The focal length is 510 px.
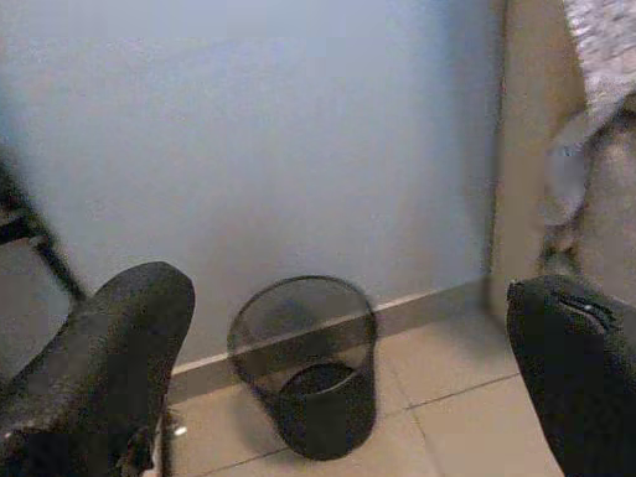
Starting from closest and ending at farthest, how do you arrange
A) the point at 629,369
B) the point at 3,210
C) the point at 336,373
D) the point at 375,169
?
the point at 629,369, the point at 3,210, the point at 375,169, the point at 336,373

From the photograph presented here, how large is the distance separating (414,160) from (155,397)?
0.780 m

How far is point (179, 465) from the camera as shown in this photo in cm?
89.8

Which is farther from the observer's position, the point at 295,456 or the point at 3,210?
the point at 295,456

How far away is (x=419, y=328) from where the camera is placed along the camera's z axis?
3.292 feet

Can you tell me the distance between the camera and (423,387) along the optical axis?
917 millimetres

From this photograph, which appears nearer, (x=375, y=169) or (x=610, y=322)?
(x=610, y=322)

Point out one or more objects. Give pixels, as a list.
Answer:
- black wire-mesh wastebasket [306, 379]

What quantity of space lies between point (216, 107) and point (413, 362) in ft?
1.919

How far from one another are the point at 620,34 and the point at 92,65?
622 mm

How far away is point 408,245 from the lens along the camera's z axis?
2.998ft

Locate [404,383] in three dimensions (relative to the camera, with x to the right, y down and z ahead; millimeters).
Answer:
(160, 269, 929)

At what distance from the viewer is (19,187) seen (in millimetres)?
661

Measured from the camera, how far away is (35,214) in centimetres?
68.9

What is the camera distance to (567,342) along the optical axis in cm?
7.8

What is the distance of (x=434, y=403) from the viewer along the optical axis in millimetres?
896

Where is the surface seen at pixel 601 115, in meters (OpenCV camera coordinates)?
(0.314, -0.136, 0.565)

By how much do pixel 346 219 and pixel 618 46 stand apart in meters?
0.438
